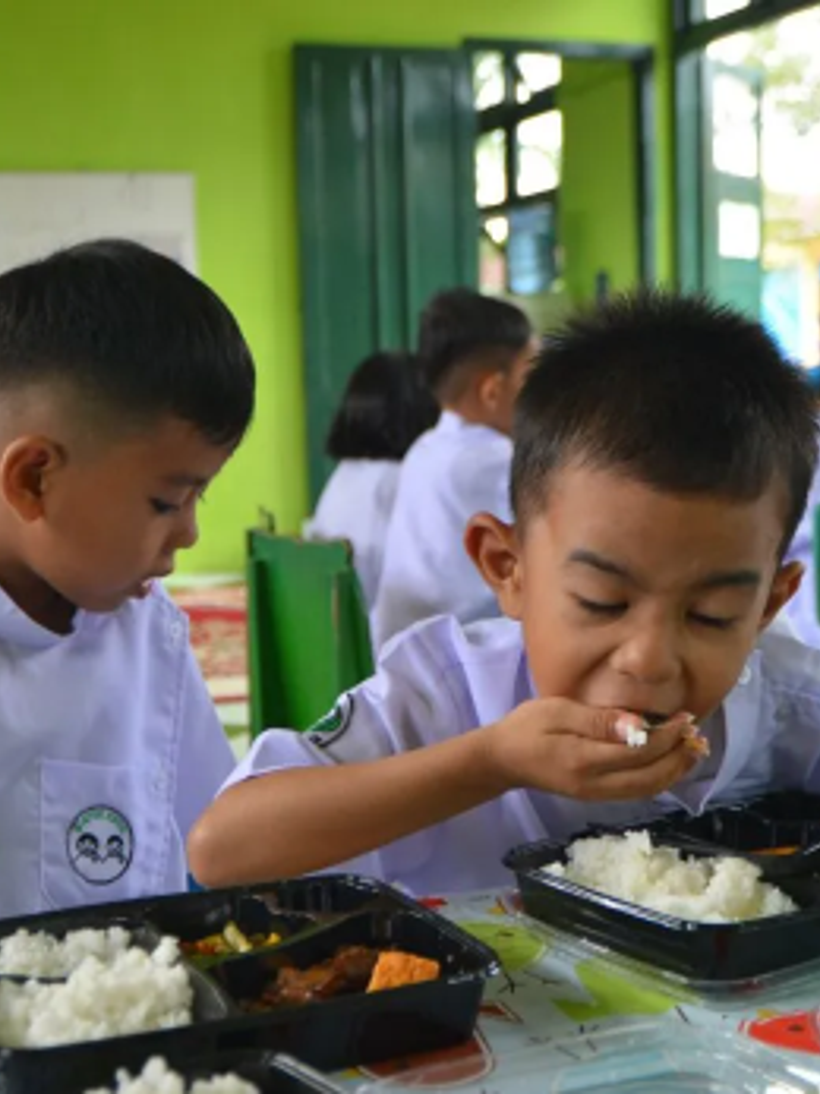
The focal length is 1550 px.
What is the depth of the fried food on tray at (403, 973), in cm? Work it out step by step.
Edges: (368, 981), (440, 967)
True span ≈ 3.8 cm
Span in pixels = √((440 − 368)² + (981 − 967)²) = 73 px
Depth = focal length × true span ÷ span in pixels = 1550 × 3.8 ÷ 73 = 80.7 cm
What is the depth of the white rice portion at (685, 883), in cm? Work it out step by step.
Edges: (565, 849), (794, 910)
True span ≈ 14.6 cm
Span in pixels = √((794 − 565)² + (910 − 849)²) = 237 px
Depth = focal length × true span ÷ span in pixels = 1550 × 14.6 ÷ 237 = 95.5 cm
